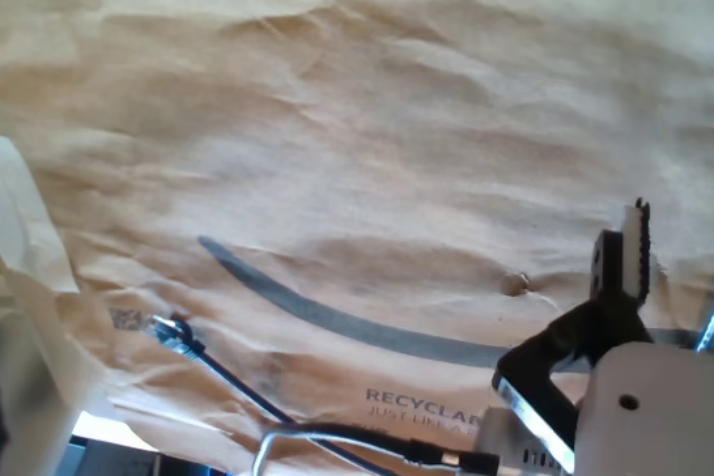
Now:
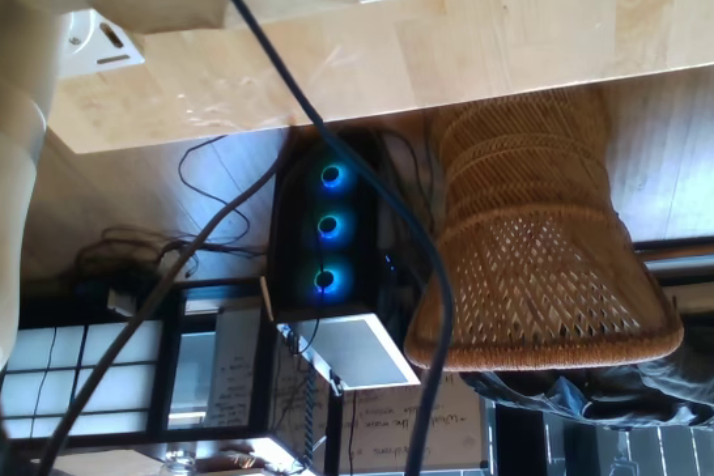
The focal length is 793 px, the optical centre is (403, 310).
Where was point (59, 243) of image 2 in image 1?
out of view
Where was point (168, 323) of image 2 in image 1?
hidden
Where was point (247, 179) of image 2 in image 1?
hidden
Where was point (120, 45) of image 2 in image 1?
hidden
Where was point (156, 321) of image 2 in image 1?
hidden
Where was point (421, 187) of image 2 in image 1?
hidden
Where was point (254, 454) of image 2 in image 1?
out of view
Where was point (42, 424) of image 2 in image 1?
out of view
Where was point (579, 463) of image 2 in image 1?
out of view
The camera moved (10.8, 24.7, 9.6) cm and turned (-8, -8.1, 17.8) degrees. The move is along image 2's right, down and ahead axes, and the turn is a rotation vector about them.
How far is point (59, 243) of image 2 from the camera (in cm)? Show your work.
Match in image 1: out of view, so can't triangulate
Estimated depth ≈ 240.4 cm
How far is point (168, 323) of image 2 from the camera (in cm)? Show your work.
Match in image 1: hidden, so can't triangulate
Estimated depth ≈ 260.7 cm
